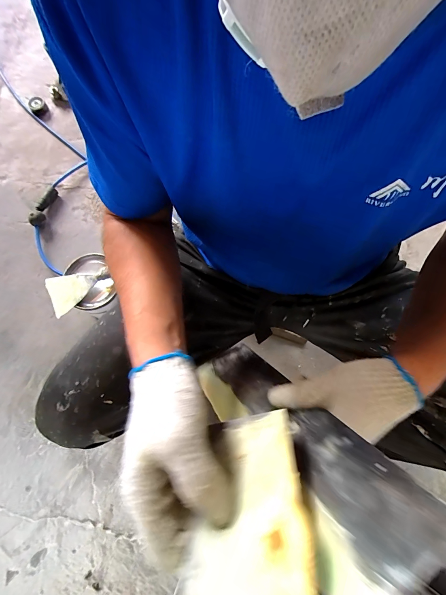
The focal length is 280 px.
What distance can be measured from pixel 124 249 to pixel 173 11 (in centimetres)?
20.9

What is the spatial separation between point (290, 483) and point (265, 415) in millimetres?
60

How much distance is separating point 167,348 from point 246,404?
12.4 centimetres

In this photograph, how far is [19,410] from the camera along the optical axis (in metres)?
0.80

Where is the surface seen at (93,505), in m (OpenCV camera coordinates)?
(-0.337, 0.540, 0.733)

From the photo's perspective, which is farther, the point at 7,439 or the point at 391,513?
the point at 7,439

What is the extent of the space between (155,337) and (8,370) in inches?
32.84

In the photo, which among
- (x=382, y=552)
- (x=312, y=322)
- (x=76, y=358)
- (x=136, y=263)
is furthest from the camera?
(x=312, y=322)

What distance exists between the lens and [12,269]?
95.3cm

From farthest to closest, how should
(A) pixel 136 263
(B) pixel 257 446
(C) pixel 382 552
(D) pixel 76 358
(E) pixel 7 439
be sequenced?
1. (E) pixel 7 439
2. (D) pixel 76 358
3. (A) pixel 136 263
4. (B) pixel 257 446
5. (C) pixel 382 552

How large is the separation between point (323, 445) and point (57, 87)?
154.2 cm

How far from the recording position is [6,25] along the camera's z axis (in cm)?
137.4

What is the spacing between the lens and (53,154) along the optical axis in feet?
3.56

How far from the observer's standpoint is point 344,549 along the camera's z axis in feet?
0.55

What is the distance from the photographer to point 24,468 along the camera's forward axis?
2.499ft

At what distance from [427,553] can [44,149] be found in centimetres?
142.9

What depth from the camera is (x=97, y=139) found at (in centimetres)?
25.3

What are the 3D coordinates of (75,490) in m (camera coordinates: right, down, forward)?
(-0.391, 0.511, 0.747)

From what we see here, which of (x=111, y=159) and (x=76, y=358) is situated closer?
(x=111, y=159)

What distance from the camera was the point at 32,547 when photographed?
71.7 centimetres

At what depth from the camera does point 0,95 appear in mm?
1272

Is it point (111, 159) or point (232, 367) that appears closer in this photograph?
point (111, 159)

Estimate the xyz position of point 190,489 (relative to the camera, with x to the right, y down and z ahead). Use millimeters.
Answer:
(-20, 122, 179)
